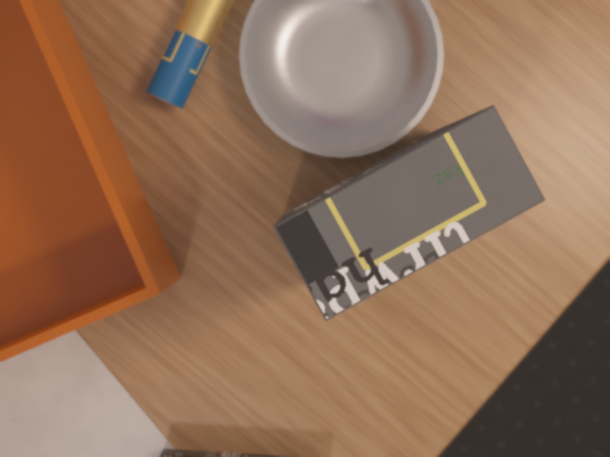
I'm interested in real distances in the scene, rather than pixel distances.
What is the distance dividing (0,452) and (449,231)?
0.30 m

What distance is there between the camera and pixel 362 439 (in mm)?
519

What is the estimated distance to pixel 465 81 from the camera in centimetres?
51.1

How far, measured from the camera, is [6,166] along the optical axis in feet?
1.67

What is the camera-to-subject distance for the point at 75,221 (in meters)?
0.51

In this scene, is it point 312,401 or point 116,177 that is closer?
point 116,177

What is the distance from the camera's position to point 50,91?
1.664 feet

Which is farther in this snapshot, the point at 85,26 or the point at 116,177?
the point at 85,26

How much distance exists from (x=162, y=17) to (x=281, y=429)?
229 millimetres

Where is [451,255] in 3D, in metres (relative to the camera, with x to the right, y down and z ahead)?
(0.078, 0.014, 0.515)

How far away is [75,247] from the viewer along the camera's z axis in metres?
0.51

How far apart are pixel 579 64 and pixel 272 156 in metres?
0.17

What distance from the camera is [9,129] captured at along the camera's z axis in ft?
1.67

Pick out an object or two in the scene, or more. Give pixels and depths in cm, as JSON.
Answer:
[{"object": "bowl", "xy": [341, 70], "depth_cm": 50.7}]

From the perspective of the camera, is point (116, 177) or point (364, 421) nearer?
point (116, 177)

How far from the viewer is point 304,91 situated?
0.51 m

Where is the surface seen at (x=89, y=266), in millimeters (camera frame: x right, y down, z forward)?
(-114, 20, 511)

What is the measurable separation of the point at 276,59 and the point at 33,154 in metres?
0.14
